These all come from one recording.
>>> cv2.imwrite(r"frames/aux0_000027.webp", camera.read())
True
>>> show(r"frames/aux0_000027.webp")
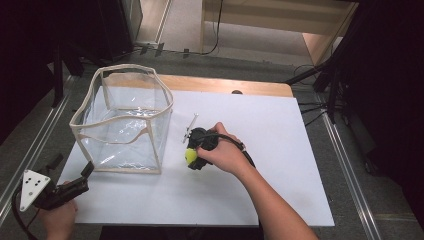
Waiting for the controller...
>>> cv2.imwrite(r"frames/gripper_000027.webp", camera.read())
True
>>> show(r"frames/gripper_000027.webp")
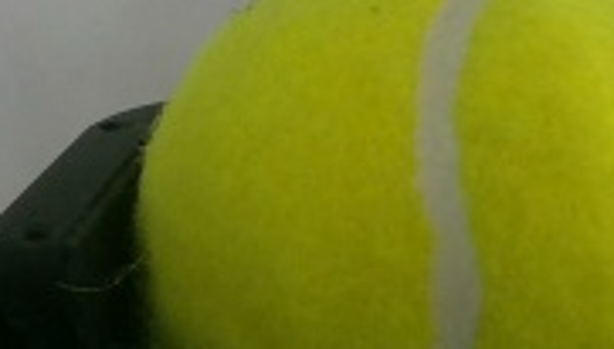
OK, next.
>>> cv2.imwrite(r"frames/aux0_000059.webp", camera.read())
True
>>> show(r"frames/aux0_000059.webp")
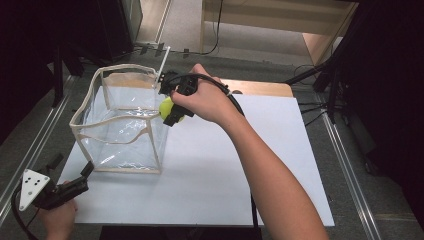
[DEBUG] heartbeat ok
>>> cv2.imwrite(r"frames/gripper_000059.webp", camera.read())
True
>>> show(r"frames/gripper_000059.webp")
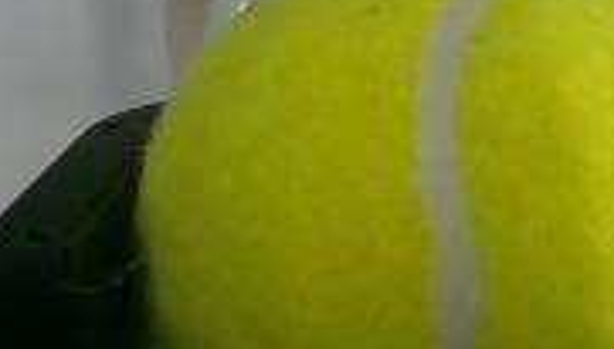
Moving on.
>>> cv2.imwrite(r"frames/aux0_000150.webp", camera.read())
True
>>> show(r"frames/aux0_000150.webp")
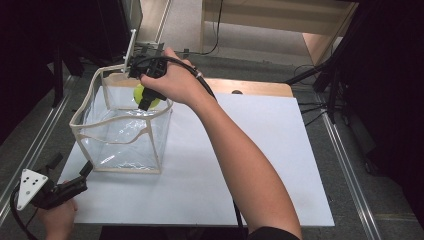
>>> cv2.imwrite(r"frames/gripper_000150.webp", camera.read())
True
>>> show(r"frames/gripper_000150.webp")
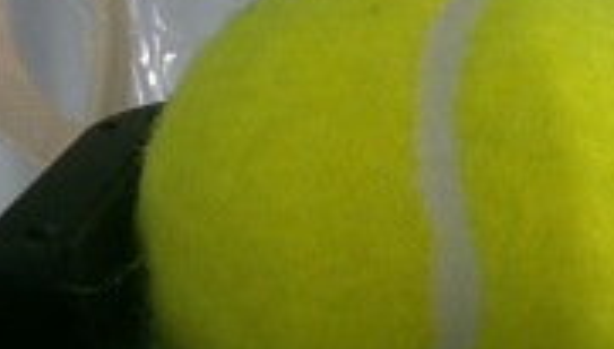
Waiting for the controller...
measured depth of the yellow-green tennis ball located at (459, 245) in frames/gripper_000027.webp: 6 cm
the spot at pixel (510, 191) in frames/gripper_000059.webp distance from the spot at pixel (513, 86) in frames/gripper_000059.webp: 1 cm
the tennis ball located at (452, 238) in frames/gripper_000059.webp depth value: 6 cm
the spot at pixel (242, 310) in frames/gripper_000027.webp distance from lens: 7 cm
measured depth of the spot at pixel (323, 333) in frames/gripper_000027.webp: 6 cm
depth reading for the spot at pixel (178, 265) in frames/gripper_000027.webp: 7 cm
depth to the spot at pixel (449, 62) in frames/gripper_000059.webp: 7 cm
